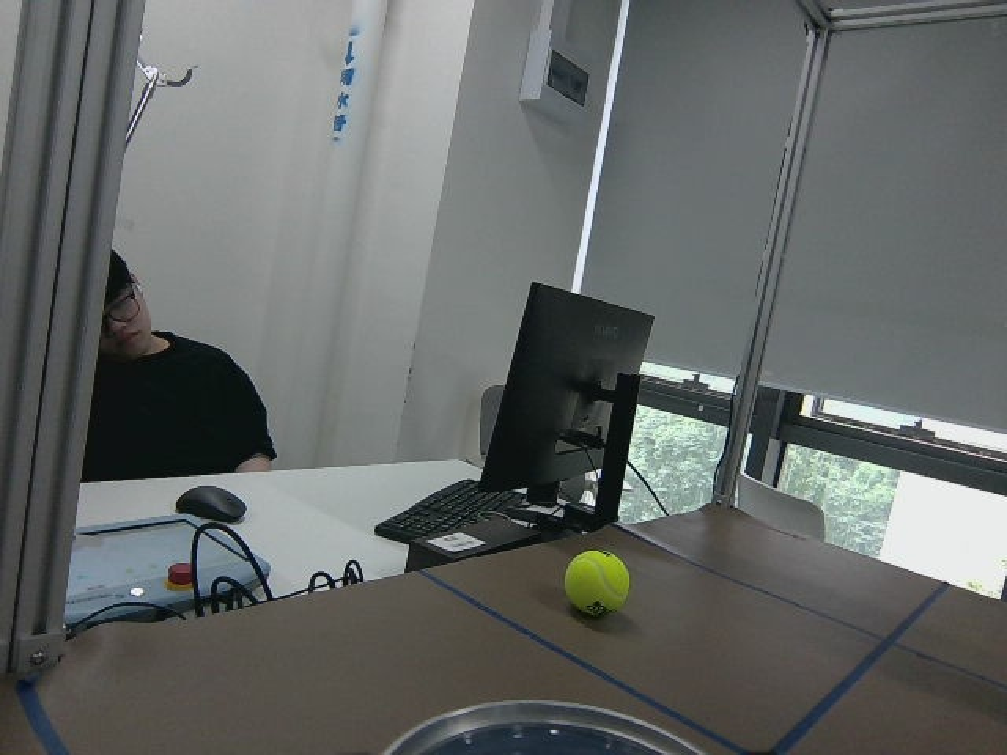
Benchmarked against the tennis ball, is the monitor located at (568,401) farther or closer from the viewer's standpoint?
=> Farther
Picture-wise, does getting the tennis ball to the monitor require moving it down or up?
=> Up
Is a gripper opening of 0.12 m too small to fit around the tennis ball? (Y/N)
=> N
